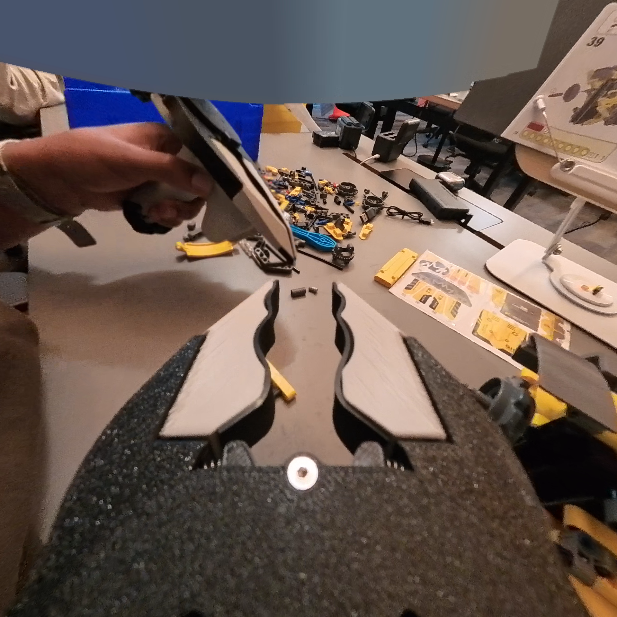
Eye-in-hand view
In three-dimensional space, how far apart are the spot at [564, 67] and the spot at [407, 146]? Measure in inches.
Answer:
~157in
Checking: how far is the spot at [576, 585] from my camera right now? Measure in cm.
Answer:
Roughly 10cm from the viewpoint.
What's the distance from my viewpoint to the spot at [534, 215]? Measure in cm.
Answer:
The camera is 248cm from the spot at [534, 215].
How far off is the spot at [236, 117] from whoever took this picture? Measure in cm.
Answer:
I'd say 44cm.
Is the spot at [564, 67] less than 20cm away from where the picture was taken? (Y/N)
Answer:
N
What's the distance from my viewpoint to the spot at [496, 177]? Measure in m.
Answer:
That's 1.68m.
